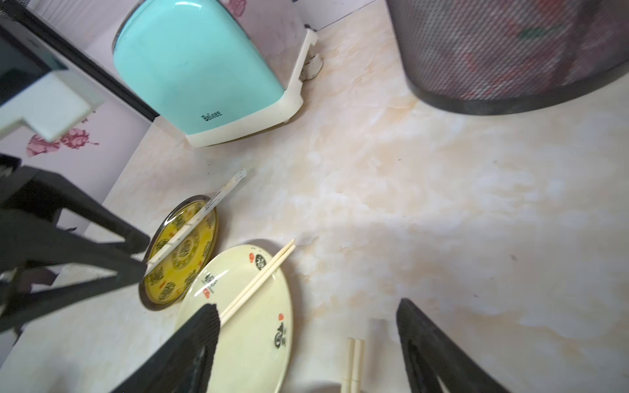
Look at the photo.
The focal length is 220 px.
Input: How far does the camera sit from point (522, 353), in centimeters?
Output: about 12.4 centimeters
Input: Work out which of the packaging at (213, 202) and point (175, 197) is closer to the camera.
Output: the packaging at (213, 202)
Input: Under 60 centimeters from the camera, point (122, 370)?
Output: yes
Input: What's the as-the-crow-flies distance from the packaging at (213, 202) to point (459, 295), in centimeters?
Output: about 28.4 centimeters
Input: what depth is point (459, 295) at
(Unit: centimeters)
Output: about 14.9 centimeters
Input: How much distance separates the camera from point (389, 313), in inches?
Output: about 6.5 inches
